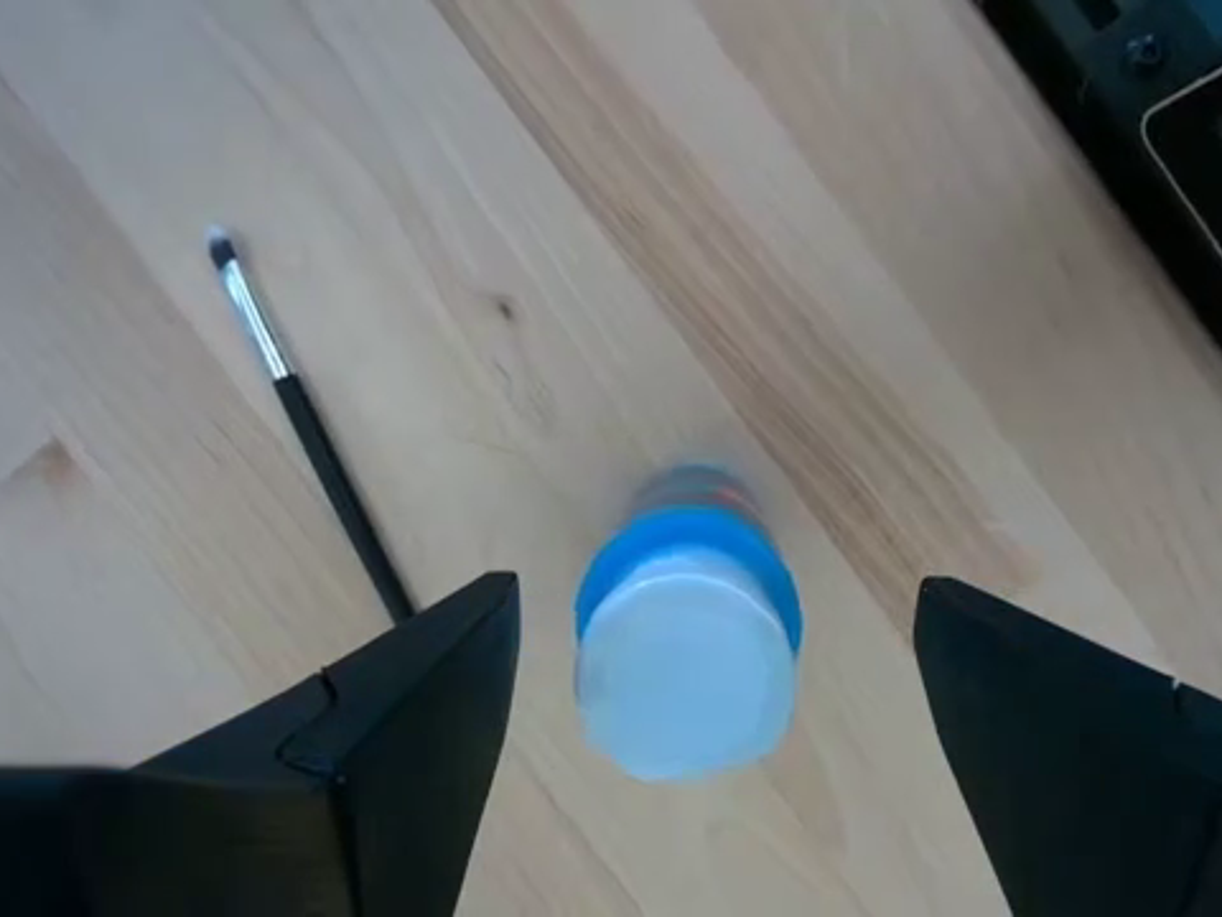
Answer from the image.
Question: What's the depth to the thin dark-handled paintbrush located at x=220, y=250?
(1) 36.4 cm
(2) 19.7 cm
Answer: (2)

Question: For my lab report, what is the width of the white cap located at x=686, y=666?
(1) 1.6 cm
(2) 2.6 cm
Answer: (2)

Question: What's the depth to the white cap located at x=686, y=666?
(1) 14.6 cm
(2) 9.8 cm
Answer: (2)

